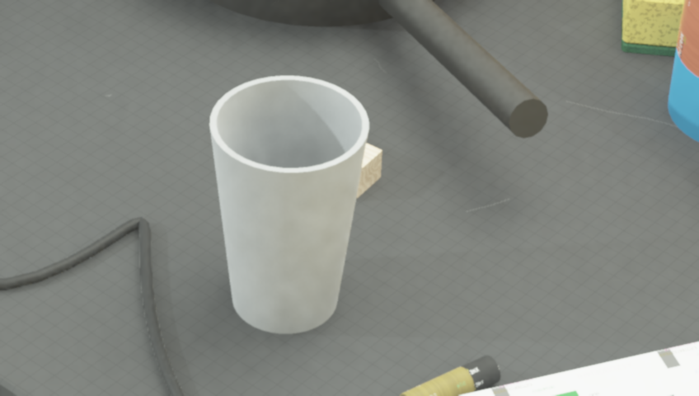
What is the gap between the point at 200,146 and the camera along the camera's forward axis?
1242 mm

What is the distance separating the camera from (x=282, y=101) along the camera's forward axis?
1.11 metres

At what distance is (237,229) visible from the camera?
109.1 cm

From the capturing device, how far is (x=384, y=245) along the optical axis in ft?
3.88

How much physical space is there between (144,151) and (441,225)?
167mm

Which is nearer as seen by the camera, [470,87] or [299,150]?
[299,150]

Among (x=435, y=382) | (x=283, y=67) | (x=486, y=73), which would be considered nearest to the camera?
(x=435, y=382)

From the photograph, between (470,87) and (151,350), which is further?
(470,87)

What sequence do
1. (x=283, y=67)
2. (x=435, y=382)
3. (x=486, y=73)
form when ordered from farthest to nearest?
(x=283, y=67)
(x=486, y=73)
(x=435, y=382)

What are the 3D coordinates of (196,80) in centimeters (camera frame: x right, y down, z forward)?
(-8.5, -6.6, 128.8)

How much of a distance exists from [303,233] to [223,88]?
222 millimetres

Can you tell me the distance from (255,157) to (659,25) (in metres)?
0.30

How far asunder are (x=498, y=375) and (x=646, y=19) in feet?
0.97

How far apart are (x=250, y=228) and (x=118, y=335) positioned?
0.09 metres

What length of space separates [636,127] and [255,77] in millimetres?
214

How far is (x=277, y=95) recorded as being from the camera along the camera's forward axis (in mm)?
1110

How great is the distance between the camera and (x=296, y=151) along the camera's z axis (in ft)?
3.70

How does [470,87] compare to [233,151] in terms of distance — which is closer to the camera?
[233,151]

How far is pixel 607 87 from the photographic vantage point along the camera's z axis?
1.30 m

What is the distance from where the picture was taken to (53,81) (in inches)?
50.48

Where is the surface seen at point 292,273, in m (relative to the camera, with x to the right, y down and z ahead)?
(-0.027, 0.036, 1.098)

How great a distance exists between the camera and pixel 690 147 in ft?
4.12

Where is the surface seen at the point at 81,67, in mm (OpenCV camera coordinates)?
(-150, -73, 1293)
